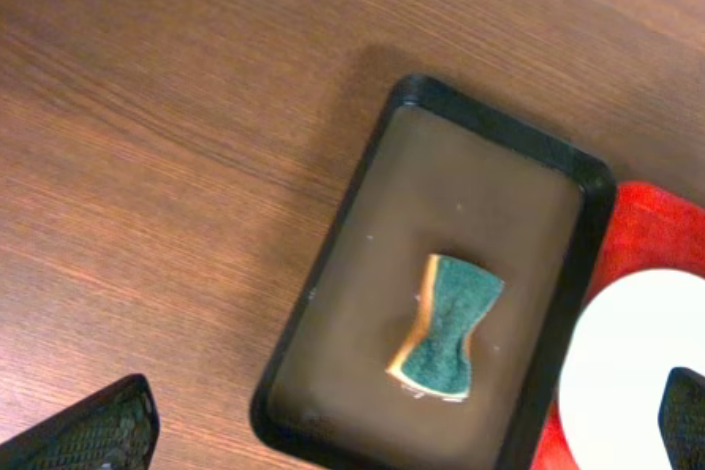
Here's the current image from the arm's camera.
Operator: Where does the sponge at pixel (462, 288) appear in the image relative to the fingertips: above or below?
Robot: above
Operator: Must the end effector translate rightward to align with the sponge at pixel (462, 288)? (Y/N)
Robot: Y
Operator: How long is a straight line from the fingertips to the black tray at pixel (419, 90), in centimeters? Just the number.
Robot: 32.4
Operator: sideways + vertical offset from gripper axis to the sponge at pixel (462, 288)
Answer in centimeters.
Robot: right 3.6, down 13.7
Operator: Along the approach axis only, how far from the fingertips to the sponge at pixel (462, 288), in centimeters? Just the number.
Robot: 24.1
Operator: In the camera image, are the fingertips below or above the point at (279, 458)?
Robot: above
